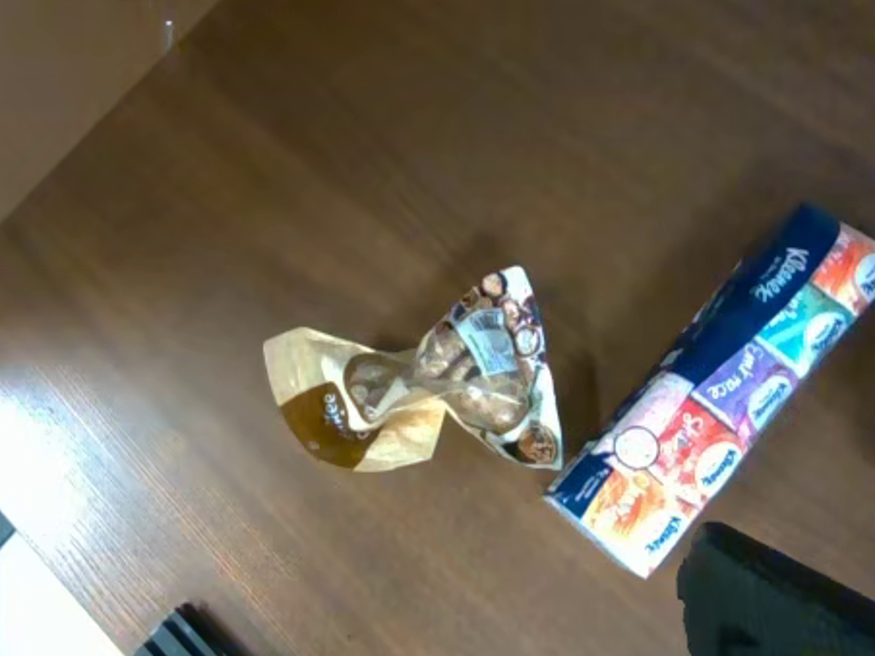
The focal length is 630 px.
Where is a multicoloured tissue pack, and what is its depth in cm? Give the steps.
Pixel: (643, 477)
Edges: (592, 539), (854, 231)
Apparent span = √((854 − 592)² + (539 − 231)²) = 404 px
Actual span ≈ 26.6 cm
Distance from the camera = focal length × actual span ÷ apparent span = 630 × 26.6 ÷ 404 = 41.5 cm
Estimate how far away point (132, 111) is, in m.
0.574
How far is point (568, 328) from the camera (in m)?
0.482
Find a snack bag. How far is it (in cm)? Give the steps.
Pixel: (368, 399)
Edges: (297, 435), (546, 364)
Apparent span = √((546 − 297)² + (435 − 364)²) = 259 px
Actual span ≈ 18.1 cm
Distance from the camera = focal length × actual span ÷ apparent span = 630 × 18.1 ÷ 259 = 44.0 cm
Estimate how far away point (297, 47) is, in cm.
56.6
